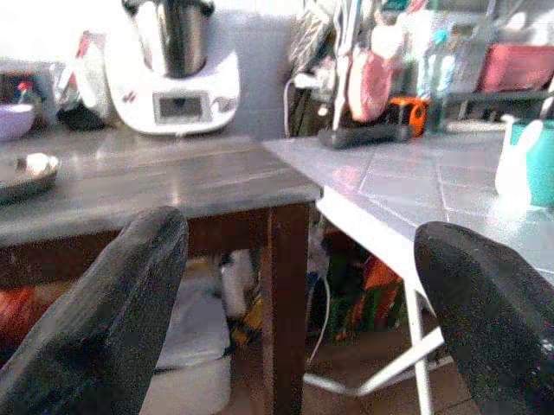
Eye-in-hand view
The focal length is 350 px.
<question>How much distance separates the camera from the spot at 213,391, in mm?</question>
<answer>approximately 923 mm</answer>
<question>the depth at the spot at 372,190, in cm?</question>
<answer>approximately 48.2 cm</answer>
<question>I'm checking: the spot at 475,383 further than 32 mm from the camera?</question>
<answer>yes</answer>
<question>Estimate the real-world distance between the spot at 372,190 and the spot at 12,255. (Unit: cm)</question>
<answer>approximately 45.0 cm</answer>
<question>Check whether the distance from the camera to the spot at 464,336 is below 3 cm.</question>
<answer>no</answer>
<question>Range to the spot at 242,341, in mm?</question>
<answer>approximately 1058 mm</answer>
